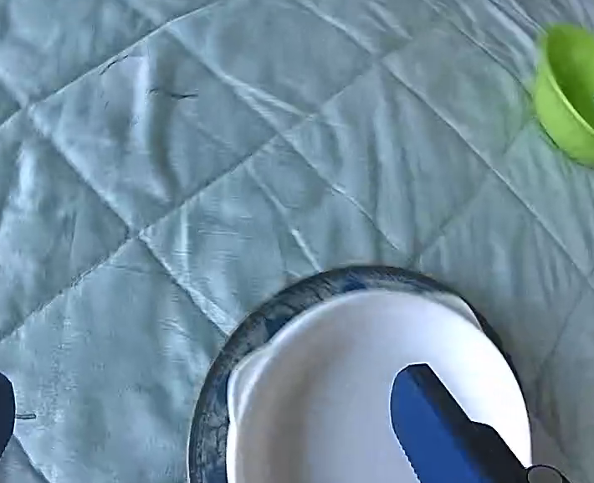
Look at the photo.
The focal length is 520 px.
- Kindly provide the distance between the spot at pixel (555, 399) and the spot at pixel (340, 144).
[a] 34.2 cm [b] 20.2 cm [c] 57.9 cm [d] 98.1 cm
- b
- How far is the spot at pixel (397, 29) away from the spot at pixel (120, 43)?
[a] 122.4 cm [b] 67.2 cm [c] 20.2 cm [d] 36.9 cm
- c
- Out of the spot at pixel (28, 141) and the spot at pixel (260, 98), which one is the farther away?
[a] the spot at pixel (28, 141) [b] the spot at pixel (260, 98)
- b
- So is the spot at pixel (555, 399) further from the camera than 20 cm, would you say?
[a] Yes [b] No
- a
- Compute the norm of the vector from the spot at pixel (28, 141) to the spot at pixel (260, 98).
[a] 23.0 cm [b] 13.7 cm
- b
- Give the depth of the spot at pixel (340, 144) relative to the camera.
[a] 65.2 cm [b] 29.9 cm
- b
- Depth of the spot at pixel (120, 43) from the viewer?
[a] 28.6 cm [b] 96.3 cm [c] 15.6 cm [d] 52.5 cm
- a
